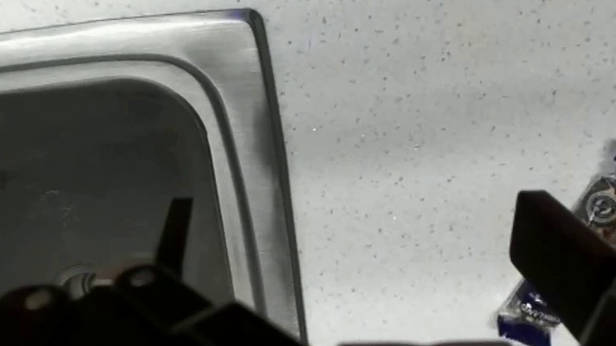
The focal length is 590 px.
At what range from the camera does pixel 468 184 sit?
1.315ft

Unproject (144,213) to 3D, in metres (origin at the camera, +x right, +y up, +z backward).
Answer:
(-0.158, -0.040, -0.555)

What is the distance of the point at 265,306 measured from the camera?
1.450 feet

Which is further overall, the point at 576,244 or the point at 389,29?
the point at 389,29

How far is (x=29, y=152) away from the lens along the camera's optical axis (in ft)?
1.717

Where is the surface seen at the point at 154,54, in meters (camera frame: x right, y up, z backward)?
(-0.095, 0.073, -0.353)

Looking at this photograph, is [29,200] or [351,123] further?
[29,200]

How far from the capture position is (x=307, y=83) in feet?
1.200

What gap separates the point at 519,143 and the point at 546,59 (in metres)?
0.055

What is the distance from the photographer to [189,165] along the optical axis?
1.744 feet

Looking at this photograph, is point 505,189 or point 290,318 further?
point 290,318

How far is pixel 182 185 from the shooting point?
0.542 meters

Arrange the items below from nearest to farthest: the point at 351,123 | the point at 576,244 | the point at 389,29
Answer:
the point at 576,244 < the point at 389,29 < the point at 351,123

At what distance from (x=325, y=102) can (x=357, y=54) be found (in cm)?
3.6

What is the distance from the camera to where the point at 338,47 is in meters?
0.356

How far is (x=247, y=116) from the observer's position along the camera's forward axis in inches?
14.64

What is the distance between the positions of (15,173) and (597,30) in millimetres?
485

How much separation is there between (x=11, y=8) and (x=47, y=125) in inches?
7.44

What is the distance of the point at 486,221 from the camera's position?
1.359ft

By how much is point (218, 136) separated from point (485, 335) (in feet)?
0.826

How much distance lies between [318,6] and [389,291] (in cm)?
21.5

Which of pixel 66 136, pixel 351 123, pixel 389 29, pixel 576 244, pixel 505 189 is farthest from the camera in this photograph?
pixel 66 136

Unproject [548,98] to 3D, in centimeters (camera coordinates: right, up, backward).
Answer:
(14.5, 4.6, -37.5)
